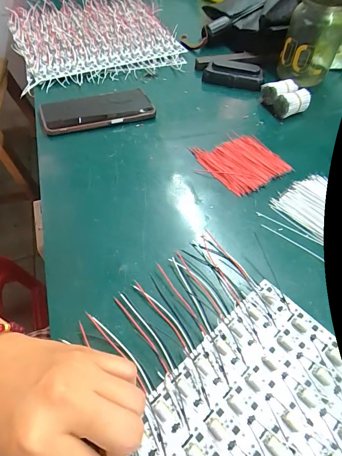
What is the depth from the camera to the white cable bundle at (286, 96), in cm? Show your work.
Edges: (260, 97), (311, 97)
Real size across the view ≈ 8.2 cm
Size in pixels = 311 - 260 = 51 px
Focal length ≈ 290 px
Distance = focal length · real size / size in pixels = 290 · 8.2 / 51 = 46.6 cm
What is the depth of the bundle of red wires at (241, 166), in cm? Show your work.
Edges: (190, 150), (292, 170)
Real size across the view ≈ 14.1 cm
Size in pixels = √((292 - 190)² + (170 - 150)²) = 104 px
Distance = focal length · real size / size in pixels = 290 · 14.1 / 104 = 39.3 cm
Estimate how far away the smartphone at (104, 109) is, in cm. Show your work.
Edges: (40, 121), (152, 103)
Real size across the view ≈ 17.1 cm
Size in pixels = √((152 - 40)² + (121 - 103)²) = 113 px
Distance = focal length · real size / size in pixels = 290 · 17.1 / 113 = 43.9 cm
